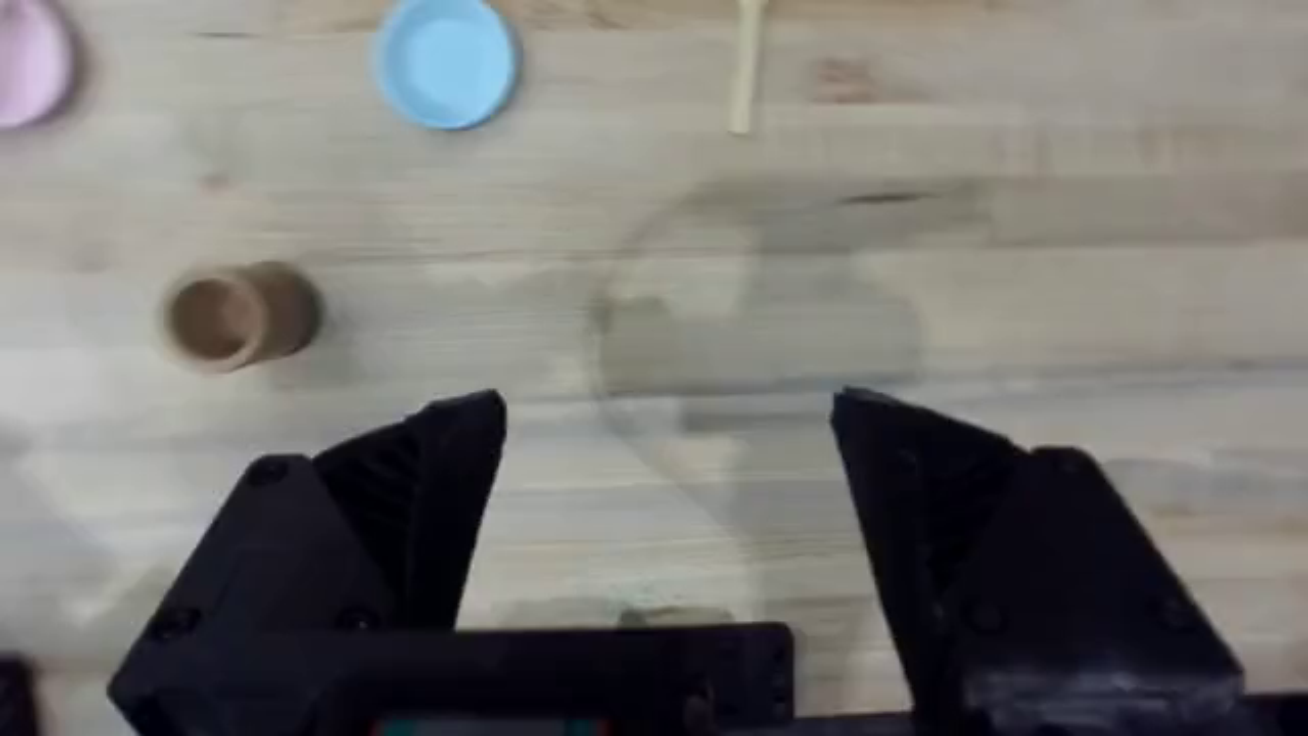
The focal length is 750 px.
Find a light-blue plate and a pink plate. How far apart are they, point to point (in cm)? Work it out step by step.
Light-blue plate: at (446, 48), depth ≈ 44.1 cm
Pink plate: at (52, 80), depth ≈ 43.2 cm
Offset in the image plane ≈ 22.7 cm
Depth offset = 44.1 - 43.2 = 0.9 cm
Straight-line distance = √(offset in the image plane² + depth offset²) = √(22.7² + 0.9²) = 22.7 cm
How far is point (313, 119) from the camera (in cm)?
44.8
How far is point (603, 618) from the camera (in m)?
0.495
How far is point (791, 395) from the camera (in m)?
0.479
